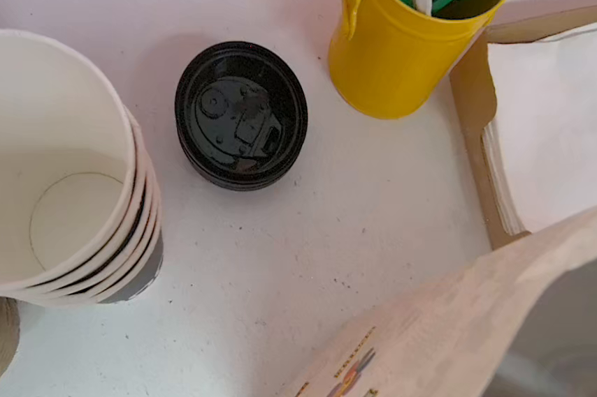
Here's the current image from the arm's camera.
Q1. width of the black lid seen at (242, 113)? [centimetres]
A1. That'd be about 9.0 centimetres.

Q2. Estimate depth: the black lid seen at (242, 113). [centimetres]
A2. 33.4 centimetres from the camera.

